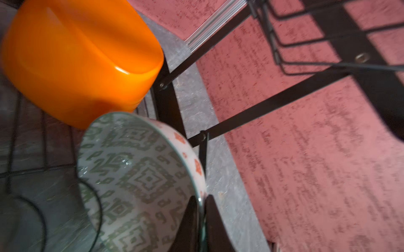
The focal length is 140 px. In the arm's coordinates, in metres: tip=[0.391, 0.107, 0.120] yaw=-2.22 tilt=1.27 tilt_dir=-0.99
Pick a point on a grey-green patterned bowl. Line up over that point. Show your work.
Grey-green patterned bowl: pixel (140, 174)
Spot straight below the gripper: (135, 215)
Error right in the picture ≈ -0.008 m, after correcting for the viewing angle (in raw pixels, the point is right of the landing spot)
Error up in the picture ≈ 0.033 m
Picture right, in the arm's axes = (cos(yaw), sin(yaw)) = (cos(-2.22), sin(-2.22)) = (-0.605, -0.797)
Picture up, in the arm's axes = (-sin(yaw), cos(yaw)) = (0.797, -0.605)
Move = error right × picture right + error up × picture up = -0.008 × (-0.605, -0.797) + 0.033 × (0.797, -0.605) = (0.031, -0.014) m
New position = tip + move = (0.391, 0.107) + (0.031, -0.014) = (0.422, 0.093) m
Distance to move = √(0.031² + (-0.014)²) = 0.034 m
Lined up before the move (within 0.02 m)? 0.034 ≥ 0.02, so no
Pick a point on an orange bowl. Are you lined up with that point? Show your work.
Orange bowl: pixel (81, 59)
Spot straight below the gripper: (135, 215)
Error right in the picture ≈ -0.092 m
Error up in the picture ≈ 0.075 m
Picture right, in the arm's axes = (cos(yaw), sin(yaw)) = (cos(-2.22), sin(-2.22)) = (-0.605, -0.797)
Picture up, in the arm's axes = (-sin(yaw), cos(yaw)) = (0.797, -0.605)
Move = error right × picture right + error up × picture up = -0.092 × (-0.605, -0.797) + 0.075 × (0.797, -0.605) = (0.115, 0.028) m
New position = tip + move = (0.391, 0.107) + (0.115, 0.028) = (0.506, 0.135) m
Distance to move = √(0.115² + 0.028²) = 0.118 m
Lined up (within 0.02 m)? 0.118 ≥ 0.02, so no
